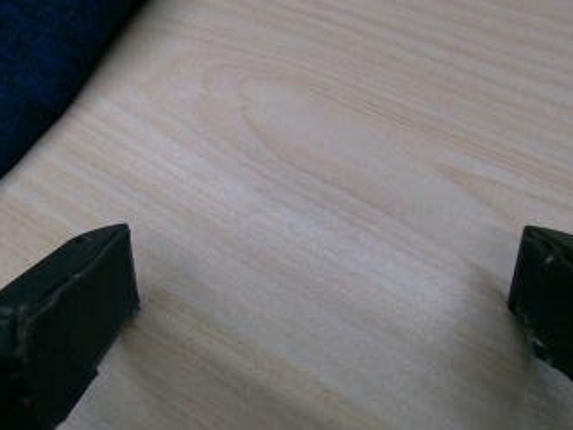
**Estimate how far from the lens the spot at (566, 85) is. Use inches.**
That's 5.4 inches.

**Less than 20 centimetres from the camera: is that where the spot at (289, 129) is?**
yes

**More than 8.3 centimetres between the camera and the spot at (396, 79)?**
yes

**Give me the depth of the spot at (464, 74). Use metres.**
Depth: 0.140 metres.

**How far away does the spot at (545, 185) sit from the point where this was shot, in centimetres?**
The camera is 11.9 centimetres from the spot at (545, 185).

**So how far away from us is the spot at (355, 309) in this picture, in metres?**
The spot at (355, 309) sits about 0.103 metres away.

